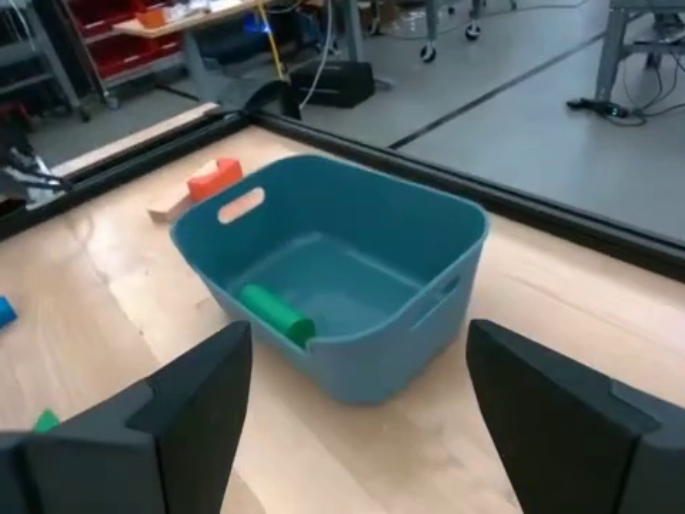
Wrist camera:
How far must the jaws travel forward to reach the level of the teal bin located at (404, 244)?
Approximately 234 millimetres
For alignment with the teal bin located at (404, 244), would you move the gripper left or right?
Right
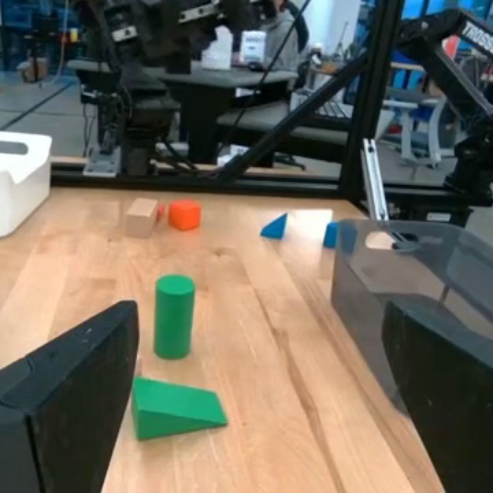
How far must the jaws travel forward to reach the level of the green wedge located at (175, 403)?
Approximately 136 millimetres
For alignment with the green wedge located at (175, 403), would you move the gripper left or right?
Left
